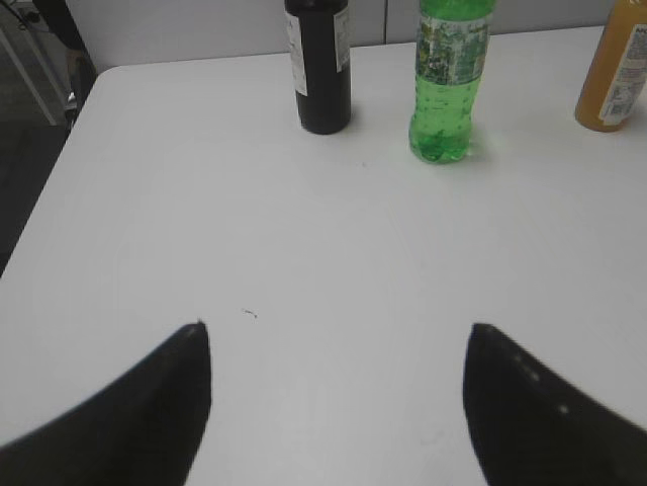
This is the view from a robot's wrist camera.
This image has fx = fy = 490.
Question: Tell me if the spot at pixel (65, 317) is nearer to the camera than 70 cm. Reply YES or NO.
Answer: YES

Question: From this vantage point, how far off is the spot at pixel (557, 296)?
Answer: 37.6 cm

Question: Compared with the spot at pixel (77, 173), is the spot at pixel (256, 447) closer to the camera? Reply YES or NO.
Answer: YES

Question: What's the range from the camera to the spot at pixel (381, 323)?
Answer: 36.4 cm

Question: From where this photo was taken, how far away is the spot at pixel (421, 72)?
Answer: 42.3 cm

